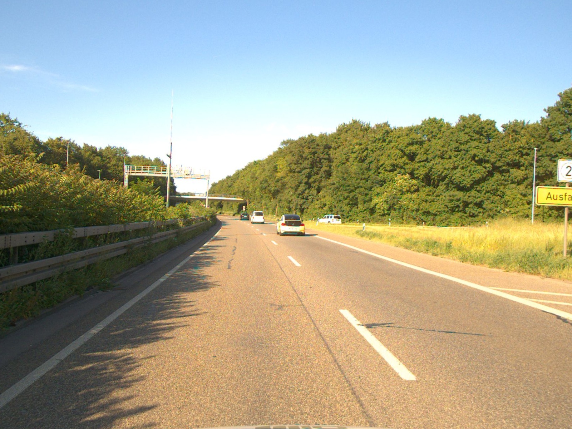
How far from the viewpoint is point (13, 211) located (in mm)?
7643

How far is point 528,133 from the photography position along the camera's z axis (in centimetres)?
7361

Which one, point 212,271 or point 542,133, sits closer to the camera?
point 212,271

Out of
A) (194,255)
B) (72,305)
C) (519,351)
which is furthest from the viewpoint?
(194,255)

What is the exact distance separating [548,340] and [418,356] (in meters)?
2.12

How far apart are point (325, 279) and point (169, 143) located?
22.5 meters

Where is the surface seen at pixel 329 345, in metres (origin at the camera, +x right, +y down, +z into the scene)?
(0.51, 1.48, 6.88)

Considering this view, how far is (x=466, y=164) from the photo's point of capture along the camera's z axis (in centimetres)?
7461

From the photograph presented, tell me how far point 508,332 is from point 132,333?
5050 millimetres

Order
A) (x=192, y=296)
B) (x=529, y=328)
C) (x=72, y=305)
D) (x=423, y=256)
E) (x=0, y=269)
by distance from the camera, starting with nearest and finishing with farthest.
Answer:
(x=0, y=269)
(x=529, y=328)
(x=72, y=305)
(x=192, y=296)
(x=423, y=256)

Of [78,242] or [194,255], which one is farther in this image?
[194,255]

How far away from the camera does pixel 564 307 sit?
33.2ft

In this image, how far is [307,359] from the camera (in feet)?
20.4

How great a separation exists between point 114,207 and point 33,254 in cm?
509

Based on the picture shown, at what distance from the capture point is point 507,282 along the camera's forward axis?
45.3 feet

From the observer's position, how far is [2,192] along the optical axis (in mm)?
7738

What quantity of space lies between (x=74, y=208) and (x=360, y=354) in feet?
27.1

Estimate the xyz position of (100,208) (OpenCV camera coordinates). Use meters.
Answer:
(-4.55, -0.14, 14.06)

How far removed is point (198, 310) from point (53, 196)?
3.20 meters

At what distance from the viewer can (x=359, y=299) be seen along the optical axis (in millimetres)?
10681

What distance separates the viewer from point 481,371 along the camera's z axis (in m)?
5.93

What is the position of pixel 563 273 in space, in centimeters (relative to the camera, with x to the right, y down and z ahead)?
(691, 140, 1459)

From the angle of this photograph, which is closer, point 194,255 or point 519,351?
point 519,351
